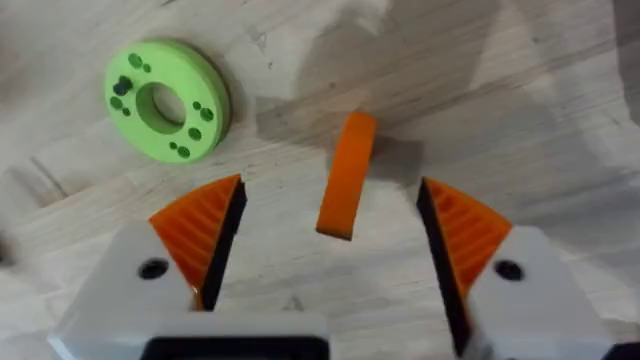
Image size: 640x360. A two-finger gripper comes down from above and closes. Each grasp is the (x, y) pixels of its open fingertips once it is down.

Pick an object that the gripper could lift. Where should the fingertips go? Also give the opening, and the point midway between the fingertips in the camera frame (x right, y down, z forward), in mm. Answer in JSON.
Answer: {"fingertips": [[311, 171], [383, 187]], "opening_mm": 41, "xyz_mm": [13, 2, 205]}

